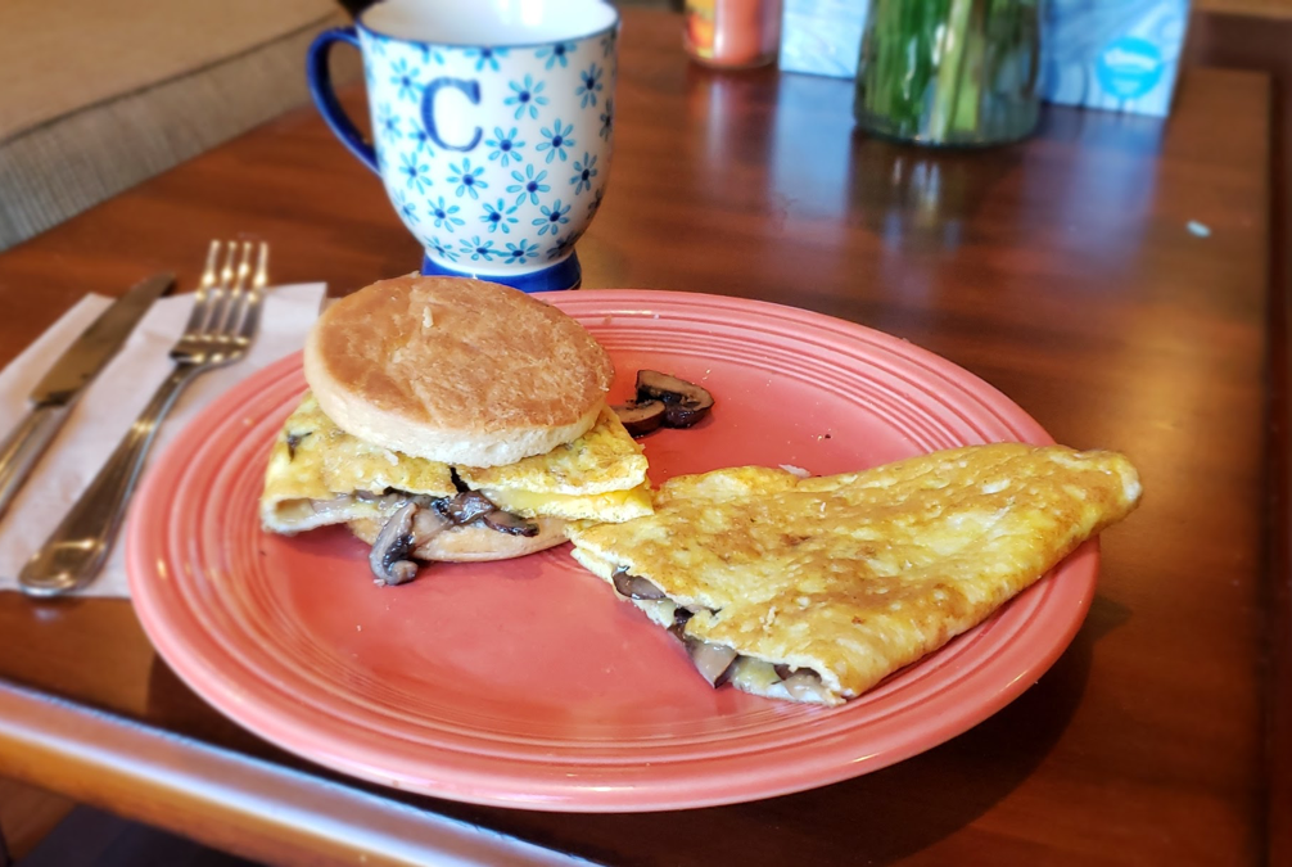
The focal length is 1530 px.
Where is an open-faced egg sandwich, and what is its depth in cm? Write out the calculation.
Position in the image: (450, 428)
Edge pixels: (283, 428), (640, 447)
Apparent size = sqrt((640 - 283)^2 + (447 - 428)^2) = 358 px
Physical size: about 10.0 cm
Distance from the camera = focal length * physical size / apparent size = 1530 * 10.0 / 358 = 42.7 cm
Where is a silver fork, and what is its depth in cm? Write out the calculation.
Position in the image: (122, 470)
Edge pixels: (44, 595), (263, 243)
Apparent size = sqrt((263 - 44)^2 + (595 - 243)^2) = 415 px
Physical size: about 13.3 cm
Distance from the camera = focal length * physical size / apparent size = 1530 * 13.3 / 415 = 49.0 cm
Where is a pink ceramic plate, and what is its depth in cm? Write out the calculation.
Position in the image: (547, 617)
Edge pixels: (159, 640), (1089, 547)
Apparent size = sqrt((1089 - 159)^2 + (640 - 547)^2) = 935 px
Physical size: about 23.9 cm
Distance from the camera = focal length * physical size / apparent size = 1530 * 23.9 / 935 = 39.1 cm
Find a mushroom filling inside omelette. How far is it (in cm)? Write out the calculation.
Position in the image: (719, 654)
Edge pixels: (611, 582), (829, 703)
Apparent size = sqrt((829 - 611)^2 + (703 - 582)^2) = 249 px
Physical size: about 6.2 cm
Distance from the camera = focal length * physical size / apparent size = 1530 * 6.2 / 249 = 38.1 cm
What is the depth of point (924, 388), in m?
0.47
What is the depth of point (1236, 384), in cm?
51.8
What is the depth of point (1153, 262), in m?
0.62
